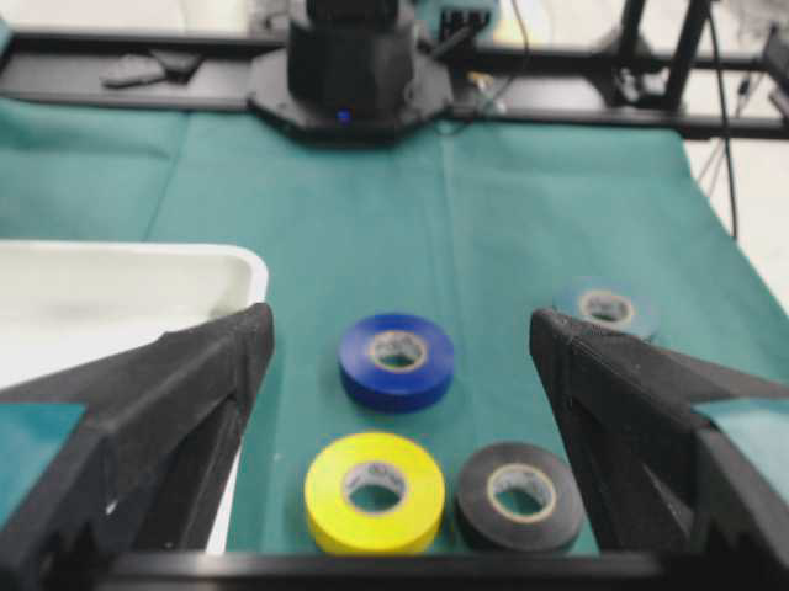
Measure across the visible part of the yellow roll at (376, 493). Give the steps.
Actual size ≈ 7.5 cm
Edge pixels: (305, 493), (444, 493)
Size in the image = 444 − 305 = 139 px
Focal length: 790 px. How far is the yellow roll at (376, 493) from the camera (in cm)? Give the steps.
Distance = focal length × actual size / size in the image = 790 × 7.5 / 139 = 42.6 cm
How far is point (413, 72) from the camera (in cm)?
79.1
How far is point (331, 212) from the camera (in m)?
0.662
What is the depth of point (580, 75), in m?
0.900
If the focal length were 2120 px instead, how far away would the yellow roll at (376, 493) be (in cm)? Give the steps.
Distance = focal length × actual size / size in the image = 2120 × 7.5 / 139 = 114.4 cm
